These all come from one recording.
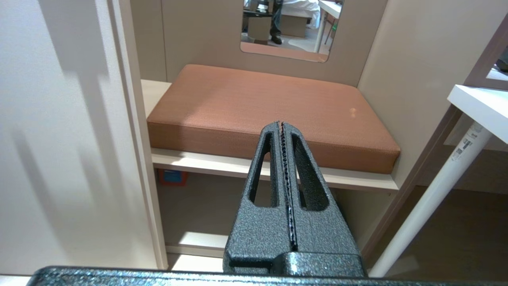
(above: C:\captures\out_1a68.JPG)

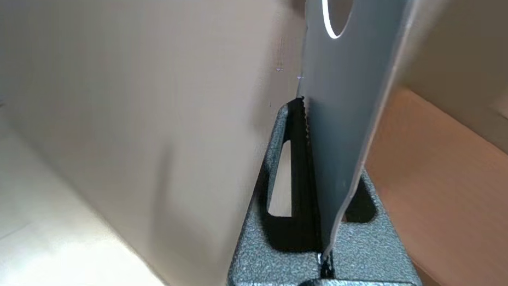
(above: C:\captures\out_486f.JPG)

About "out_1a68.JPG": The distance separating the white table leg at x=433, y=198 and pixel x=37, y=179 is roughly 88 cm.
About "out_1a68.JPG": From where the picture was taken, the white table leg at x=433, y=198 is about 57 cm away.
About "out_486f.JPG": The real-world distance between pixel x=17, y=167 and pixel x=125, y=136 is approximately 67 cm.
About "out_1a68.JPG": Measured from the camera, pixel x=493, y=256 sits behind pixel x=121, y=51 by 63 cm.
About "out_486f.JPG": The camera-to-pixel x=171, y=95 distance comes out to 47 cm.
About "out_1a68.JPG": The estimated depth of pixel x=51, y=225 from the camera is 63 cm.
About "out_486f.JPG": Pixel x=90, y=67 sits 59 cm from the camera.
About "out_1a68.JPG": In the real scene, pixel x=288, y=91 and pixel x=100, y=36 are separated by 58 cm, point to point.
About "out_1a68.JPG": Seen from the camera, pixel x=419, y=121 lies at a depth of 60 cm.
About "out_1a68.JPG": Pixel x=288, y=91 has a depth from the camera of 85 cm.
